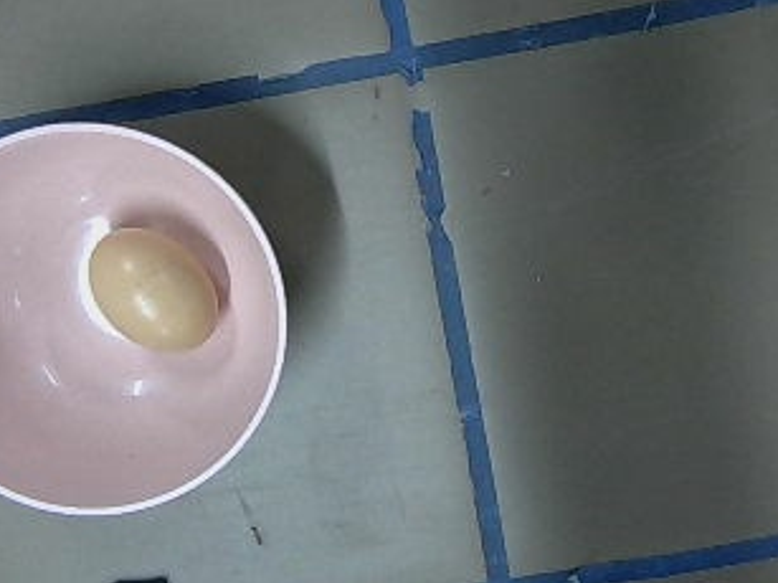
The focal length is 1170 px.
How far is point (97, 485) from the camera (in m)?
0.461
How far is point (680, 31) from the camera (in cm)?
49.0
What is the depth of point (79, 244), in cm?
49.4
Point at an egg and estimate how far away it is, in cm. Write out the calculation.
Location: (153, 287)
Endpoints: (102, 240), (202, 340)
Apparent size = sqrt((202 - 102)^2 + (340 - 240)^2) = 141 px
Real size ≈ 5.7 cm
Distance = focal length * real size / apparent size = 1170 * 5.7 / 141 = 47.3 cm
